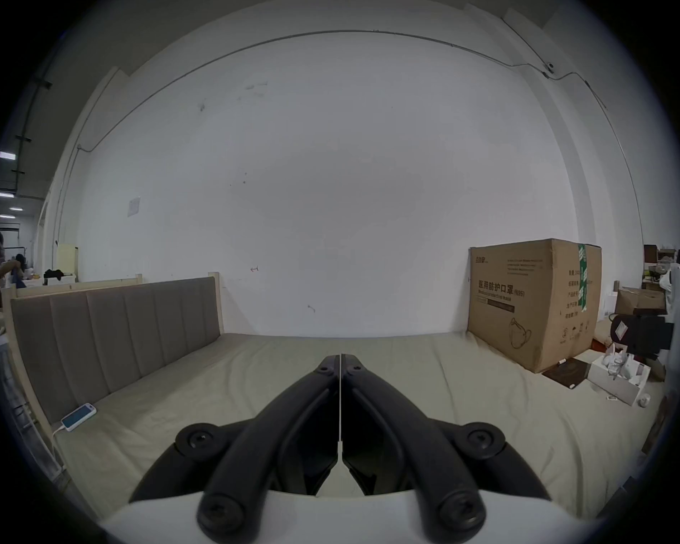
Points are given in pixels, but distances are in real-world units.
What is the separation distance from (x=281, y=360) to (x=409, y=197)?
41.60 inches

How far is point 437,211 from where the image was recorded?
105.5 centimetres

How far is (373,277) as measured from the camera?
1.085 meters

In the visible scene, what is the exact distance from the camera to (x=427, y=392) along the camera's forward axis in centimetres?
52.8

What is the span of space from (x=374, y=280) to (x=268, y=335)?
691mm

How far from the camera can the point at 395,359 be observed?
2.582 ft

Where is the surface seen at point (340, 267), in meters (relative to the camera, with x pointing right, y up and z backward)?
(0.000, 0.023, -1.091)

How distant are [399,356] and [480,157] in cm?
135.4

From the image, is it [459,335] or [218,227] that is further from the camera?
[218,227]

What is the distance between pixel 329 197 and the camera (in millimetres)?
1083

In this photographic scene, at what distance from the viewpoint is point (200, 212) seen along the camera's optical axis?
1122 millimetres

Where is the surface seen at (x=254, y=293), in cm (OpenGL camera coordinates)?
(-50.0, -12.3, -111.8)

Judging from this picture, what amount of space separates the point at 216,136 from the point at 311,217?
103.5 cm

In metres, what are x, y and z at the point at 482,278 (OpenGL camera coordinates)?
(0.769, -0.034, -0.931)

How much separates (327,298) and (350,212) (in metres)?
0.485

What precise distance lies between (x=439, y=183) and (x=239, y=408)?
4.596 feet

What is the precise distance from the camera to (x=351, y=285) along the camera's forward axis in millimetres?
1091

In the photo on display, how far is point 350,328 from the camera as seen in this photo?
1098mm

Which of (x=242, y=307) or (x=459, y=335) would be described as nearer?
(x=459, y=335)

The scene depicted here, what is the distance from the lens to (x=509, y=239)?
103.0 cm
